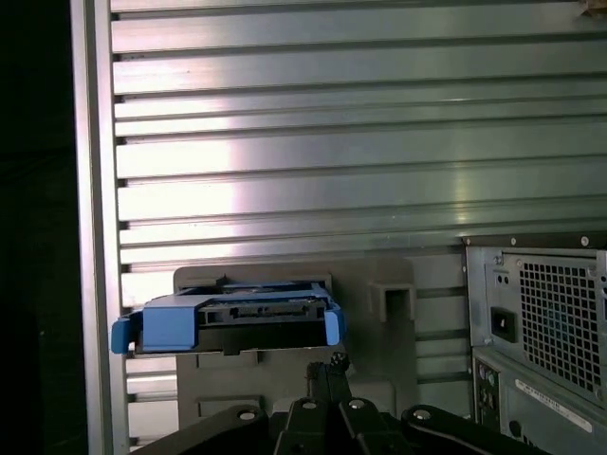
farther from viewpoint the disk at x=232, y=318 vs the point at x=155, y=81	the point at x=155, y=81
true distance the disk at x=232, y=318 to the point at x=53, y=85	1.304 metres
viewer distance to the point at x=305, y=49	0.355 metres
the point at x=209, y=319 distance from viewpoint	0.193 metres
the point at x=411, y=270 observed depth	0.347 metres
